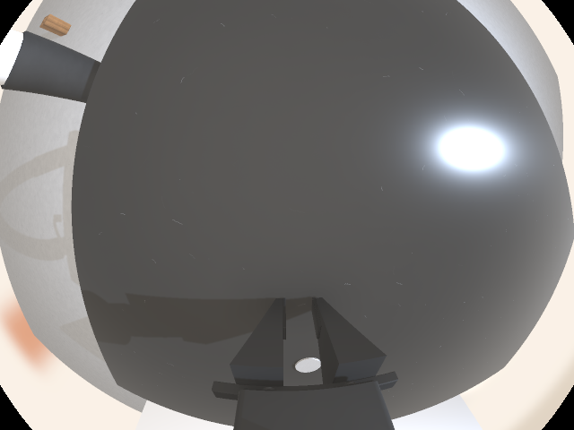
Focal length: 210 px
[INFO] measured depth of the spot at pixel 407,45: 9.4 centimeters
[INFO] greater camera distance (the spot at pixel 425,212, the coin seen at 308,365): the coin seen at 308,365
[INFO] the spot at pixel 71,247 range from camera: 104.1 centimeters
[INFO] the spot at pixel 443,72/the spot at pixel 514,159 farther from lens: the spot at pixel 514,159
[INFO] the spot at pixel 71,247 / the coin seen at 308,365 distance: 202.5 centimeters
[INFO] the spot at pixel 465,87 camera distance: 10.2 centimeters
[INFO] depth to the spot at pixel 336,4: 8.5 centimeters
